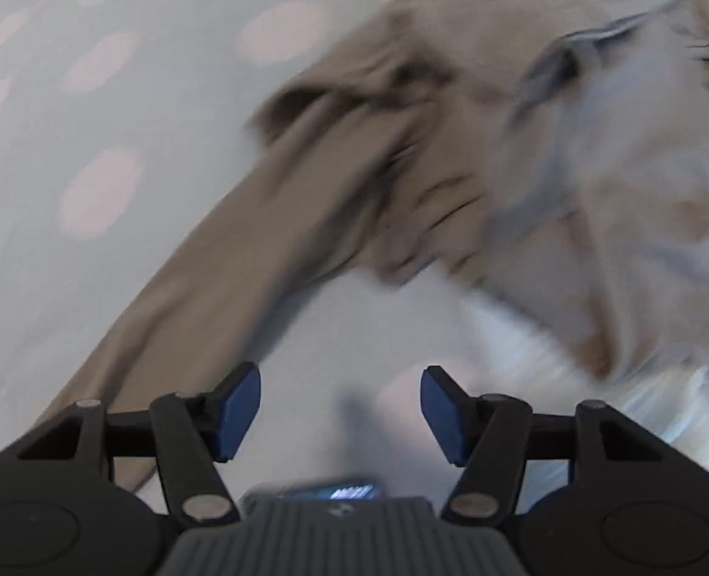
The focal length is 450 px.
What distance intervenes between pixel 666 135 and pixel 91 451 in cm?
23.5

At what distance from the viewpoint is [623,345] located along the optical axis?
16.7 centimetres

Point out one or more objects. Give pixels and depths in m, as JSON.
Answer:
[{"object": "bunched tan garment", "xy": [399, 113], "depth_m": 0.225}]

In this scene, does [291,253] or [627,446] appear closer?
[627,446]

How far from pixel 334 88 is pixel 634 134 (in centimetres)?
15.4

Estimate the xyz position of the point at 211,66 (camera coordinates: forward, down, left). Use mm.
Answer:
(314, -172, 110)

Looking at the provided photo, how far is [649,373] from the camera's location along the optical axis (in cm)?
16.4

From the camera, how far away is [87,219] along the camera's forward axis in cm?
28.6

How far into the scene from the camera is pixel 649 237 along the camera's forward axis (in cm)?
16.8

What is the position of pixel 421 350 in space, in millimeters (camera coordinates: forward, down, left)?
(236, 33, -35)

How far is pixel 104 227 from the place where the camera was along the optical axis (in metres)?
0.283

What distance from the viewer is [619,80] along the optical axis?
6.48 inches

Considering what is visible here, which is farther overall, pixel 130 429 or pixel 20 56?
pixel 20 56

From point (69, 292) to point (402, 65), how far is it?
0.257 metres

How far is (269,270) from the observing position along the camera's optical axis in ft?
0.796

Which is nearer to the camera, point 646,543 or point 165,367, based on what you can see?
point 646,543

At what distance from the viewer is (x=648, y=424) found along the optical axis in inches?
5.98

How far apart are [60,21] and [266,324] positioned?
45.3 cm
